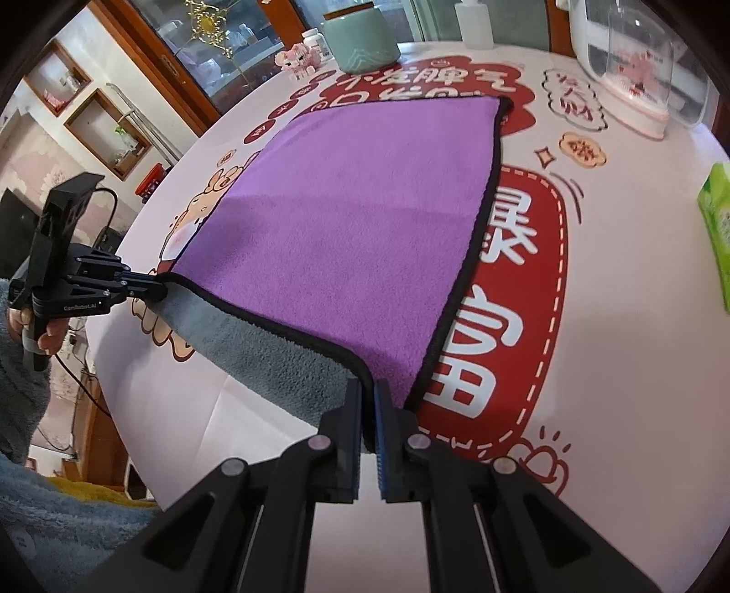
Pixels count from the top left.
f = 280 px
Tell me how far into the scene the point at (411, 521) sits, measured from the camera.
Its depth is about 4.6 inches.

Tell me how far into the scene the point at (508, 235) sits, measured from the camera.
Its depth is about 6.3 inches.

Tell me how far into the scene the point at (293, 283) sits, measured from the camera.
Its depth is about 7.6 inches.

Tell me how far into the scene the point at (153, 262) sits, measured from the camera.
Its depth is about 12.1 inches.

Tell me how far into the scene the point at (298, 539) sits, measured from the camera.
Its depth is about 1.7 inches.

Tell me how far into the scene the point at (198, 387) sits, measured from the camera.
Its depth is about 7.6 inches.

